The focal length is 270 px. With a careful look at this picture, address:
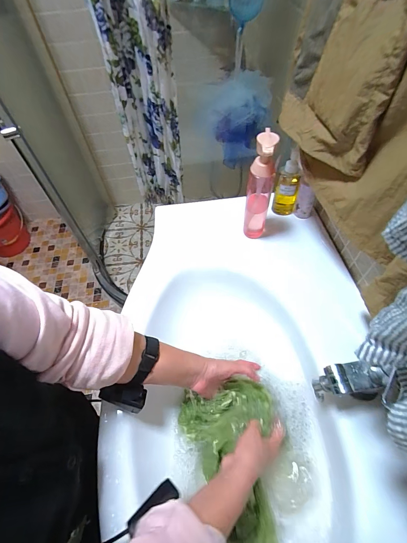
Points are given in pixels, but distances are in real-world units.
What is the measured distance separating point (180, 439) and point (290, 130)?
23.23 inches

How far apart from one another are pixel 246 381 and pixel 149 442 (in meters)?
0.21

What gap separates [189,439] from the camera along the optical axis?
479 mm

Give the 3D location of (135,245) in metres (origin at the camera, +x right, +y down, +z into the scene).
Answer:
(-0.467, -0.177, 1.844)

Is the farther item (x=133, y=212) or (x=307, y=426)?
(x=133, y=212)

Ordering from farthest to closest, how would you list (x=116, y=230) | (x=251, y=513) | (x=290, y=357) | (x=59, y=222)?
(x=59, y=222), (x=116, y=230), (x=290, y=357), (x=251, y=513)

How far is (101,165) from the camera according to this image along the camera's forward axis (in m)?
1.86

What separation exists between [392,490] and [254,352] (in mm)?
292

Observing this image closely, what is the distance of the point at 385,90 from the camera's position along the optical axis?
0.33 m

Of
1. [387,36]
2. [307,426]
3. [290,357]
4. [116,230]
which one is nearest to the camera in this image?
[387,36]

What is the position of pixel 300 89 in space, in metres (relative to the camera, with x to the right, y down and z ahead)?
(0.166, -0.312, 0.458)

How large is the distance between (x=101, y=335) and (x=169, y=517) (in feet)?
0.71

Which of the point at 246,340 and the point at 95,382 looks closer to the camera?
the point at 95,382

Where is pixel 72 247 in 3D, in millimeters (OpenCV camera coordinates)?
(-957, -178, 1958)

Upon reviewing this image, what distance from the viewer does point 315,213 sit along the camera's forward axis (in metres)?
0.68

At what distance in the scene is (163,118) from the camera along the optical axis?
1.934 ft

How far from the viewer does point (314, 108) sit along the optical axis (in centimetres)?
43.5

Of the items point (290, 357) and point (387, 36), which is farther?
point (290, 357)

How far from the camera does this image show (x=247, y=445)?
407 millimetres

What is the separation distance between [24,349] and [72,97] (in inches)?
68.98

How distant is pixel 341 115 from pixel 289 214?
330 millimetres

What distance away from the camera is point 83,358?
0.34m

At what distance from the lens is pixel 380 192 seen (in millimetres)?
358
